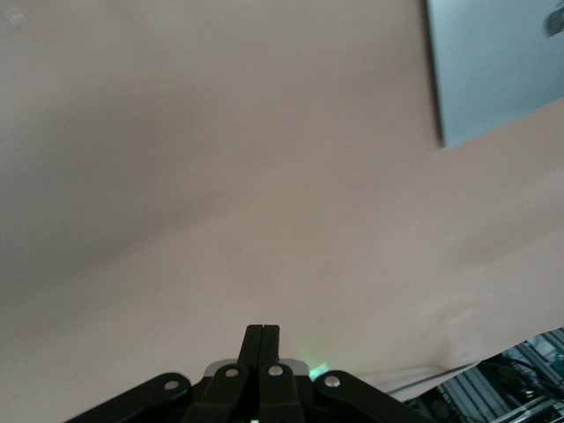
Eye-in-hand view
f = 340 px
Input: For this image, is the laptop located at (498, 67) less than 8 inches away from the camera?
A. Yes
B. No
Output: B. No
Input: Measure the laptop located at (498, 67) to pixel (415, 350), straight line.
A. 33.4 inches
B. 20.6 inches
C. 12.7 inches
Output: B. 20.6 inches
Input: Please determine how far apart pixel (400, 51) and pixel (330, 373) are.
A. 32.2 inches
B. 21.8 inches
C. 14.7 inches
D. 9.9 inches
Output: C. 14.7 inches
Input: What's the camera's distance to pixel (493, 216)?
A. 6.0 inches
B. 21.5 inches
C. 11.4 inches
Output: B. 21.5 inches
